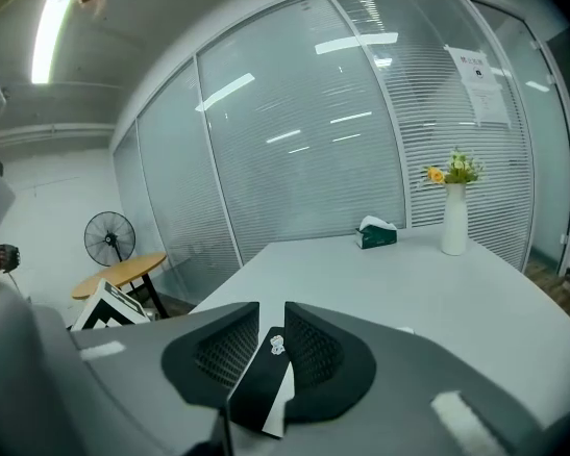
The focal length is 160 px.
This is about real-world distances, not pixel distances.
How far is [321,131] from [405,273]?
27.89 inches

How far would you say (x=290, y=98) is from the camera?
696 mm

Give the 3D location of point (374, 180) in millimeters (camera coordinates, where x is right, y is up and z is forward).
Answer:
(439, 229, 702)

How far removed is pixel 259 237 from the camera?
100.0 centimetres

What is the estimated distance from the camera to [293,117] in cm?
72.5

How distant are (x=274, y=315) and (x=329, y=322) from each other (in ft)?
1.11

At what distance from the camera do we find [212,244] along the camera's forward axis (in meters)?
1.16

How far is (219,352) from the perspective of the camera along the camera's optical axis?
0.210 ft

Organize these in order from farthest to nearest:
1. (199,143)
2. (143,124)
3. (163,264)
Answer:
1. (163,264)
2. (143,124)
3. (199,143)

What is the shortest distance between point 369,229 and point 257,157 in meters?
0.69

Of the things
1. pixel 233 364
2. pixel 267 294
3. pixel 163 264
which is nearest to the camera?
pixel 233 364

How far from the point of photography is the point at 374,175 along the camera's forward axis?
0.69 m

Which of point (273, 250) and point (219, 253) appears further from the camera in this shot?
point (219, 253)

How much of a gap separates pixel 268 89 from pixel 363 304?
1.07m

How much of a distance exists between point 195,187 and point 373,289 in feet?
4.04

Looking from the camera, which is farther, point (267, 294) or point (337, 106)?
point (337, 106)

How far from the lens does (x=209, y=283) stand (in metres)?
1.33

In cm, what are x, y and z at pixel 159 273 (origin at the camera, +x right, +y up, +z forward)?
(-165.3, -61.5, 169.1)

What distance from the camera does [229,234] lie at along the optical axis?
1.07 meters

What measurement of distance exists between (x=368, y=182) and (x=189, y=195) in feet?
4.04

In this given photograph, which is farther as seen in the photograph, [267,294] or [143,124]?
[143,124]

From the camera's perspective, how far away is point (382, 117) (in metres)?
0.60

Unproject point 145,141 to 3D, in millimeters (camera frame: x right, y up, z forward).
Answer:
(-1422, 904, 1139)
